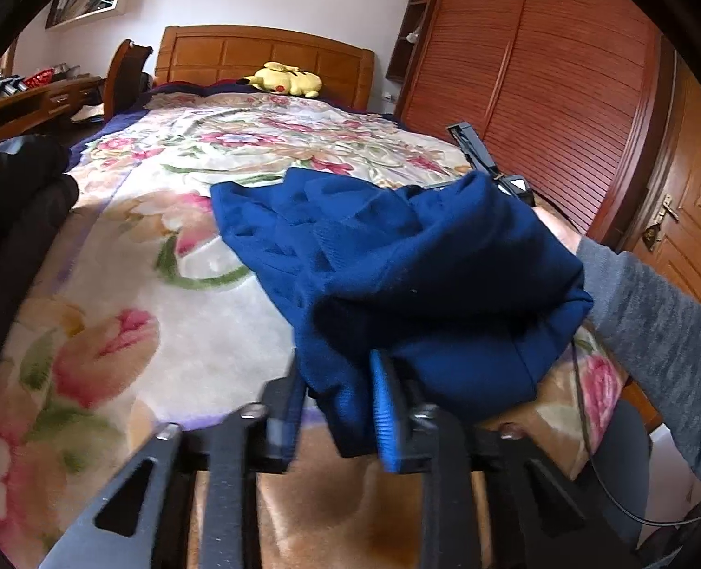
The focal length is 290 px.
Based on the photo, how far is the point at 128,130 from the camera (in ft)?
1.775

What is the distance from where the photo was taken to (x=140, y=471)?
0.154 ft

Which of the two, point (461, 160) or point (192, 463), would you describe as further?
point (461, 160)

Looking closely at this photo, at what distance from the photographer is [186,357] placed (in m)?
0.144

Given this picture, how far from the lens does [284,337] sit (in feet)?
0.594

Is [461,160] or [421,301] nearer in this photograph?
[421,301]

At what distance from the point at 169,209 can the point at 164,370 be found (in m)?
0.214

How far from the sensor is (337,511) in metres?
0.098

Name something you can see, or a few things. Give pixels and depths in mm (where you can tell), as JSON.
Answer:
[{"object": "grey sleeve", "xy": [663, 329]}, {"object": "floral blanket", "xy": [171, 310], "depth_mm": 168}, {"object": "yellow plush toy", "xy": [287, 80], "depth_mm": 1271}, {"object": "blue garment", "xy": [394, 264], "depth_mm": 107}]

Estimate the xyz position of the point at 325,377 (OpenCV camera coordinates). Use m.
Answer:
(-0.009, 0.034, 0.101)

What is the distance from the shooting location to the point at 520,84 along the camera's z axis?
2.739 feet

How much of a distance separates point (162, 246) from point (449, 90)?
5.179 feet

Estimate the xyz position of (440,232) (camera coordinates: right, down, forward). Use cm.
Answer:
(3.6, -2.1, 11.0)

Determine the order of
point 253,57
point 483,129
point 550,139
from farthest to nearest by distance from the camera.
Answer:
1. point 253,57
2. point 483,129
3. point 550,139

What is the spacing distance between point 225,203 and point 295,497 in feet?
0.867

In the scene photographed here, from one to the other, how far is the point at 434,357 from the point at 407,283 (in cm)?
4.7

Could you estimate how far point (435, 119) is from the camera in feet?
4.440

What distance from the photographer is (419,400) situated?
85 millimetres
